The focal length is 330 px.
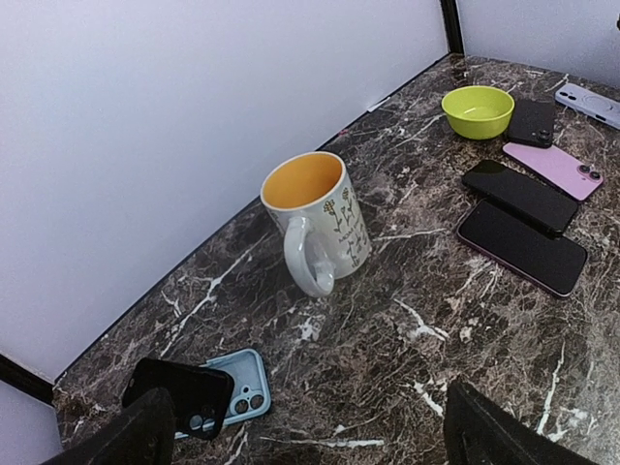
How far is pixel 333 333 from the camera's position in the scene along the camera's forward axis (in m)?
0.328

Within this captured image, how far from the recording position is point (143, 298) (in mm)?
492

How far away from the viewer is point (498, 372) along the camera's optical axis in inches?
9.35

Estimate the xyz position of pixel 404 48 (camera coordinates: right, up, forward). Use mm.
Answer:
(225, 406, 631)

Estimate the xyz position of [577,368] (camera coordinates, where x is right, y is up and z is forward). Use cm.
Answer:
(24.1, -11.8, 20.4)

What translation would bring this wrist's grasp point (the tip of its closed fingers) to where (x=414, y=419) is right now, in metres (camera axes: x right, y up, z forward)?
(0.093, -0.104, 0.149)

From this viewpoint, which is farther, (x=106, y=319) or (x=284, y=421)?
(x=106, y=319)

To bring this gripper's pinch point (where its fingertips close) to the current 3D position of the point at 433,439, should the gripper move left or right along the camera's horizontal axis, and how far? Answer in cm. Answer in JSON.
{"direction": "right", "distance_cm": 10.6}

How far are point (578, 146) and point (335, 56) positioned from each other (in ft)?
1.430

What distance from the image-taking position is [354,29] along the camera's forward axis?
54.0 centimetres

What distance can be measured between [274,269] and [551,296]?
321mm

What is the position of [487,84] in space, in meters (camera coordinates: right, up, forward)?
(0.364, 0.291, 0.536)

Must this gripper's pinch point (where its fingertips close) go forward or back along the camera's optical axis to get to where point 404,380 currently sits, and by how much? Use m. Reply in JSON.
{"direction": "forward", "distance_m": 0.176}

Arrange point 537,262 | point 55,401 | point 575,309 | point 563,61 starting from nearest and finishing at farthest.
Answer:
1. point 575,309
2. point 537,262
3. point 55,401
4. point 563,61

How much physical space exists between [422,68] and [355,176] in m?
0.428

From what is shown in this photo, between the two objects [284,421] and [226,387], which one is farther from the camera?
[226,387]

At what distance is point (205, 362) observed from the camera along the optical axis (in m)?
0.357

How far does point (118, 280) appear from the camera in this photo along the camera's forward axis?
0.466m

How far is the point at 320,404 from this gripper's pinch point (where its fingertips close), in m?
0.216

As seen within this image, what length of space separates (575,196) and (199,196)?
528 mm

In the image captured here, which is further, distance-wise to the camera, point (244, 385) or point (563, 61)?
point (563, 61)

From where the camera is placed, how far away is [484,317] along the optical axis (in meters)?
0.276

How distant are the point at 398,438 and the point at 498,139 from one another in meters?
0.423

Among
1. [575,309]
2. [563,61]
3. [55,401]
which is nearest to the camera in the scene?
[575,309]

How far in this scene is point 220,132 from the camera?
479 mm

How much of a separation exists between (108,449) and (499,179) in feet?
1.435

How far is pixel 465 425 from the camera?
0.075m
